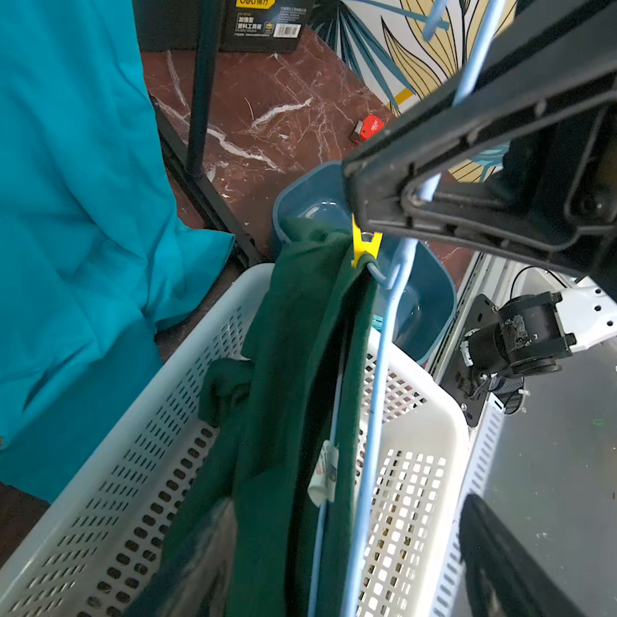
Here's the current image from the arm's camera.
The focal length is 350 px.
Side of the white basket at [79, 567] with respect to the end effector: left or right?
left
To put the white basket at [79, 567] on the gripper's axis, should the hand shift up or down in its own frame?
down
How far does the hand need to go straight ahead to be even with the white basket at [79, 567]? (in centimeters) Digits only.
8.4
